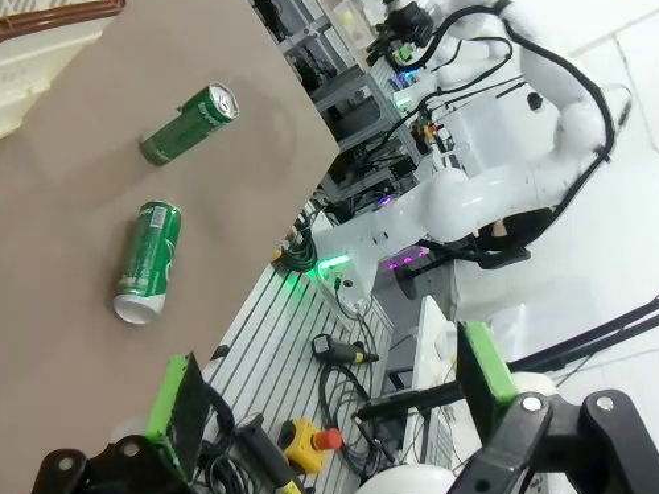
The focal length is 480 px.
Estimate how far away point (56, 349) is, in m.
0.412
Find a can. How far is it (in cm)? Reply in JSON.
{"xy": [143, 283], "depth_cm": 49.7}
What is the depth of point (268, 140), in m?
1.123
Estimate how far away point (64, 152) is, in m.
0.529
